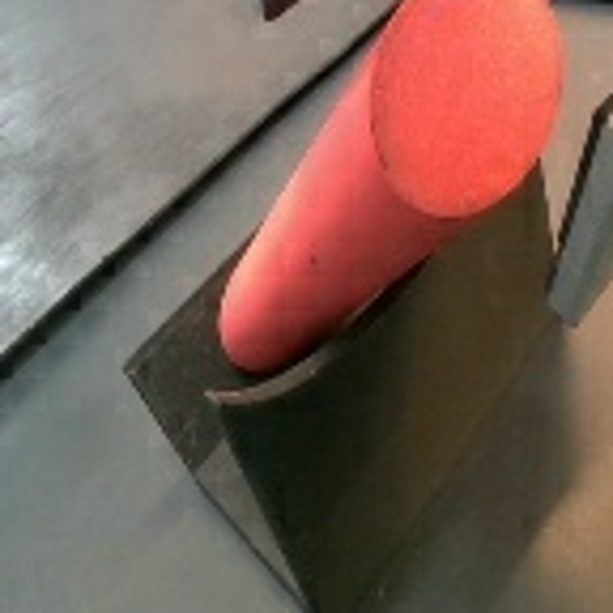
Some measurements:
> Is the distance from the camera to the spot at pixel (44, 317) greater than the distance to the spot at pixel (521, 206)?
Yes.
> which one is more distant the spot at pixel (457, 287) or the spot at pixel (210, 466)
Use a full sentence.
Seen from the camera, of the spot at pixel (457, 287) and the spot at pixel (210, 466) the further one is the spot at pixel (210, 466).
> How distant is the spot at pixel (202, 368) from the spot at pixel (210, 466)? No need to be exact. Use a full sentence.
The Euclidean distance from the spot at pixel (210, 466) to the spot at pixel (202, 368) measures 28mm.
